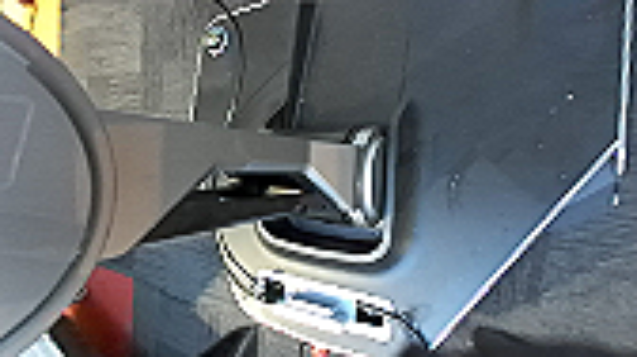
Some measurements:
Between the spot at (506, 127) and the spot at (403, 131), the object deeper in the scene is the spot at (403, 131).
Measured from the camera, the spot at (312, 263) is 49.6 cm away.
The camera is separated from the spot at (145, 89) by 116.4 cm.
Of the spot at (544, 112) and the spot at (597, 282), nearest the camera position is the spot at (544, 112).
Relative to the camera, the spot at (582, 282) sits at a depth of 58.4 cm.
